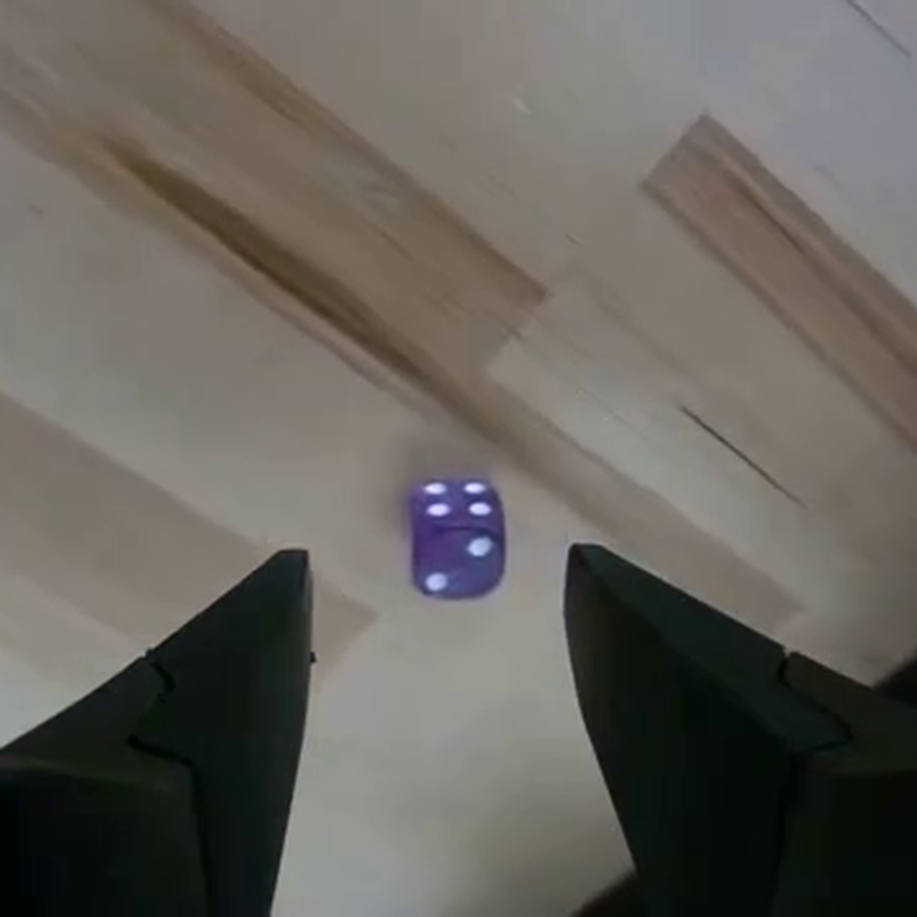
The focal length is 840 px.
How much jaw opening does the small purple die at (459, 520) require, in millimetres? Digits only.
13
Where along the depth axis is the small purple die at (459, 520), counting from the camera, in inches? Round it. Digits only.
5
